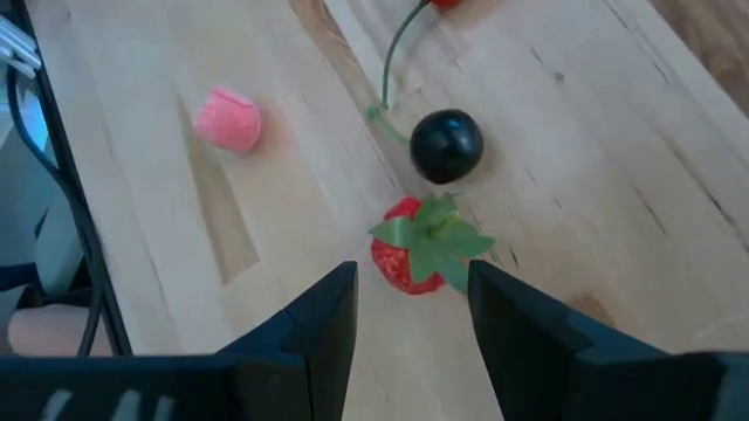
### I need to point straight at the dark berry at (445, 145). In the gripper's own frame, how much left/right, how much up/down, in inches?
Right: 0.4 inches and up: 1.3 inches.

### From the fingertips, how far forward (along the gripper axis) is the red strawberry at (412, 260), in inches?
Approximately 0.4 inches.

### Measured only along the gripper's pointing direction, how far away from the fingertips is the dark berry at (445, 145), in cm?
About 2.4 centimeters.

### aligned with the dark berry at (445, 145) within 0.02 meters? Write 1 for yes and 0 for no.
0

